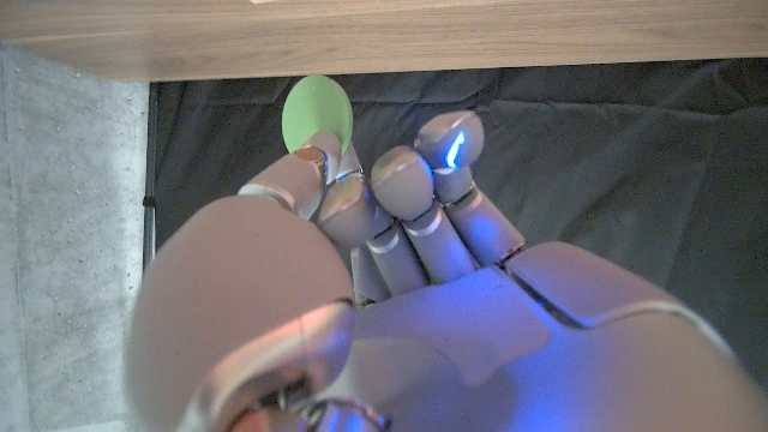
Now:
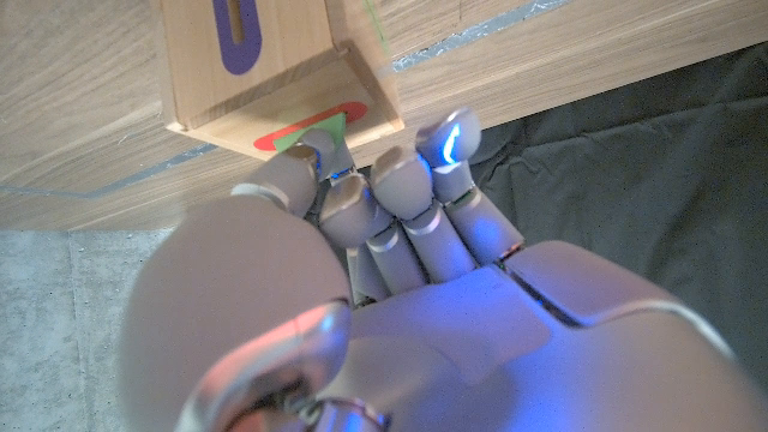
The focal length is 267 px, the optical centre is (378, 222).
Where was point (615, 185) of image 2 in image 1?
[558, 157]
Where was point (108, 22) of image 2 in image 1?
out of view
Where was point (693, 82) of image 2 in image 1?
[652, 80]
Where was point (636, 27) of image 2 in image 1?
out of view
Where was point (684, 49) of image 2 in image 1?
[650, 39]
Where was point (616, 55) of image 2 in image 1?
[589, 19]
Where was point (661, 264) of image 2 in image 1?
[571, 235]
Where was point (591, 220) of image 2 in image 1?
[528, 183]
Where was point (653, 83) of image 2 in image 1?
[620, 70]
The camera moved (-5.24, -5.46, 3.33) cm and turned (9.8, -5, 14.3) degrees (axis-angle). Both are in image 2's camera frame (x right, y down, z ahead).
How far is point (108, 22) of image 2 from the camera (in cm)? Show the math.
Match in image 1: out of view, so can't triangulate
Depth by eye ≈ 16.2 cm
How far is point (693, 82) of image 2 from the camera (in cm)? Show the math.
Match in image 1: (652, 80)
Lens distortion: small, but non-square pixels can throw off triangulation
Depth by eye ≈ 42.3 cm
